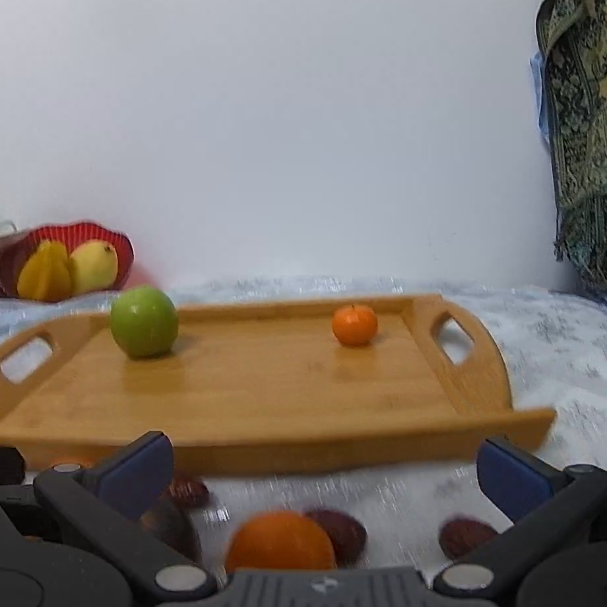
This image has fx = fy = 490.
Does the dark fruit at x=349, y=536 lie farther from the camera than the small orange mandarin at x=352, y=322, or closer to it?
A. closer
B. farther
A. closer
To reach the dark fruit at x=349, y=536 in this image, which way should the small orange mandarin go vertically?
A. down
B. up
A. down
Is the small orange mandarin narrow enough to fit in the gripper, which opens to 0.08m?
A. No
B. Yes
B. Yes
